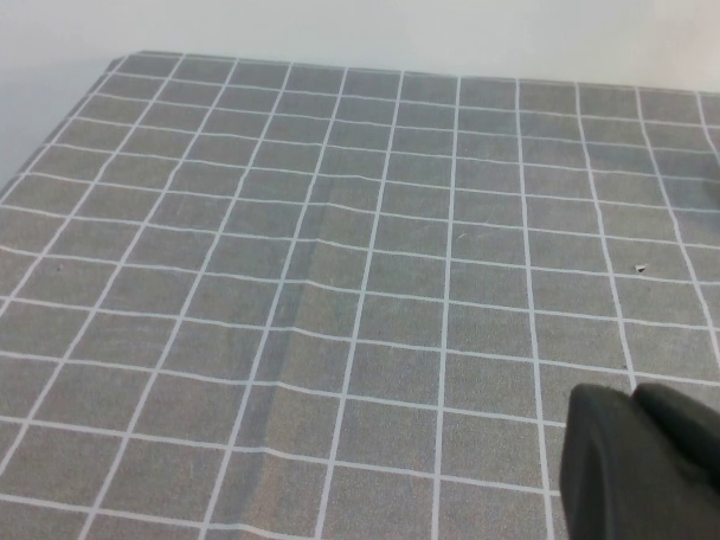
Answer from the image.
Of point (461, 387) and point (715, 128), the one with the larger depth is point (715, 128).
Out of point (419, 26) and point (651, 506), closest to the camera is point (651, 506).
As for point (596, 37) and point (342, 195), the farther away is point (596, 37).
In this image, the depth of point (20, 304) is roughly 16 in.
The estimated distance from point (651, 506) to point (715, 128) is 23 in.
